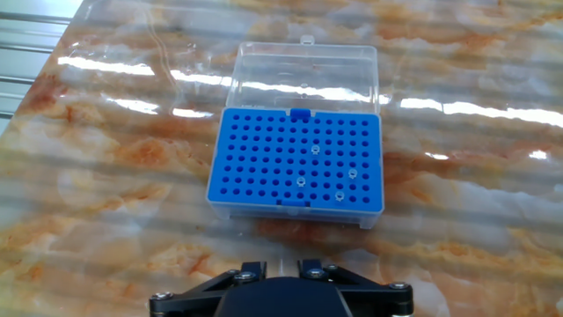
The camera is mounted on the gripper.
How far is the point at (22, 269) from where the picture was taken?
0.29 m
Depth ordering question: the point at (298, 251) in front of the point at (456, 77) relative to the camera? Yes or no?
yes
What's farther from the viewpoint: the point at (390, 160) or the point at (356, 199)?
the point at (390, 160)
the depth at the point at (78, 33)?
0.41 m
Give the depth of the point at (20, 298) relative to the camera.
0.28 m
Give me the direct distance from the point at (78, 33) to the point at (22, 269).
0.24 m
